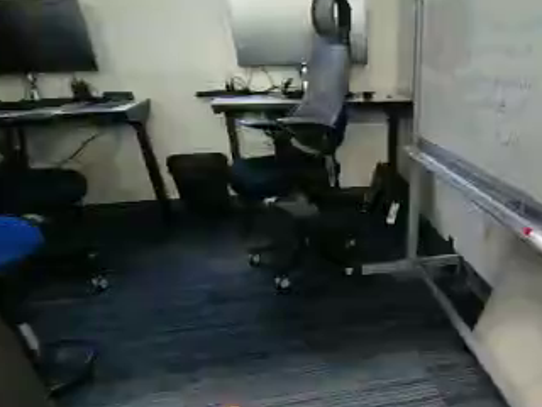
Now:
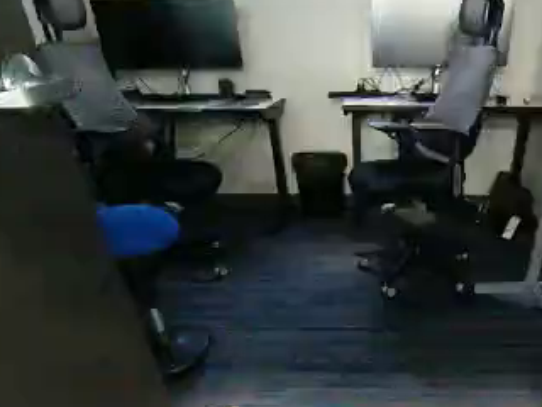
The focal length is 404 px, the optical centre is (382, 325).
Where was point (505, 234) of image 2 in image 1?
[389, 220]
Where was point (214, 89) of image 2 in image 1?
[67, 92]
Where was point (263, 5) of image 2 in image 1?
[113, 7]
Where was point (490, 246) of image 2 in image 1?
[371, 231]
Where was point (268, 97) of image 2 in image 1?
[130, 98]
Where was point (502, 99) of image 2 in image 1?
[368, 94]
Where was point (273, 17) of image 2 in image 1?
[125, 17]
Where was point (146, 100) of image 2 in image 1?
out of view
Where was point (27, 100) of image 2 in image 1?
out of view
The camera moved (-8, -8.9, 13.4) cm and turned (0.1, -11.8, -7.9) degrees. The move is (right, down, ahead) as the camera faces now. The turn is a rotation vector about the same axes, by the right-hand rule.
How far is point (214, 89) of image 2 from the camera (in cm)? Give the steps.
Same point in image 1: (67, 92)
Lens distortion: small
Corrected for the turn = (67, 92) rotated by (-0.1, 11.8, 7.9) degrees = (213, 89)
Shift in x = 213 - 214 = -1 px, too small to triangulate
Depth by eye ≈ 274.2 cm
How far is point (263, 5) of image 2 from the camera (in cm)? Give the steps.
Same point in image 1: (113, 7)
Lens distortion: small
Corrected for the turn = (113, 7) rotated by (-0.1, 11.8, 7.9) degrees = (260, 13)
Shift in y = 13 - 5 = 8 px, too small to triangulate
Depth by eye ≈ 247.8 cm
